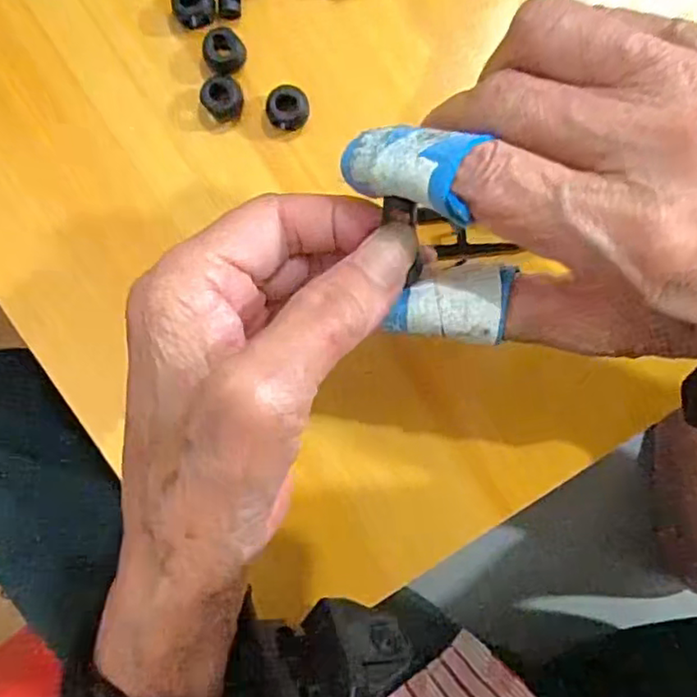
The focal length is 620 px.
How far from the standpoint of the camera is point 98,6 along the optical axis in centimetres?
26.3

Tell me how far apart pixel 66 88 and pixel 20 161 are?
0.123 feet

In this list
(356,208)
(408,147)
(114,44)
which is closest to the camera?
(408,147)

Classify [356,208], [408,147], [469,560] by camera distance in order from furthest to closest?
1. [469,560]
2. [356,208]
3. [408,147]

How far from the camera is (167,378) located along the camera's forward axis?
15.5 cm

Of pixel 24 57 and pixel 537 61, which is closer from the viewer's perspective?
pixel 537 61

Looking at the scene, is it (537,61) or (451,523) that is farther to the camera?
(451,523)

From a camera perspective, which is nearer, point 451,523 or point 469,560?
point 451,523

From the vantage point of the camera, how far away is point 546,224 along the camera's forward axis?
0.143 meters

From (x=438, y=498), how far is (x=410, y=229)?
0.478 feet

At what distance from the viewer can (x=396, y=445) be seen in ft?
0.914

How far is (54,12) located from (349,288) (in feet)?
0.669

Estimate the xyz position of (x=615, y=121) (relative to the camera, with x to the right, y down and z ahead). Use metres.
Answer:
(0.061, -0.052, 0.140)

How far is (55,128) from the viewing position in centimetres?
27.0

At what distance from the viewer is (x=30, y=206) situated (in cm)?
27.1

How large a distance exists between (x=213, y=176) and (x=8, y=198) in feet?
0.293

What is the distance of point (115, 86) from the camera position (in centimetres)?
26.7

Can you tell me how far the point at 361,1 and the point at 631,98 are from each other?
0.161m

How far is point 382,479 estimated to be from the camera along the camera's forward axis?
278 mm

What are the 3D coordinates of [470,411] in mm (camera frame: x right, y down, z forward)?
(54, 28, 276)

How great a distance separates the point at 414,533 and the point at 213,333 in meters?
0.157

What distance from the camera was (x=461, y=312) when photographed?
17.6 centimetres

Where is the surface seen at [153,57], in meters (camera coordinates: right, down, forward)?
(-0.083, -0.124, 0.266)
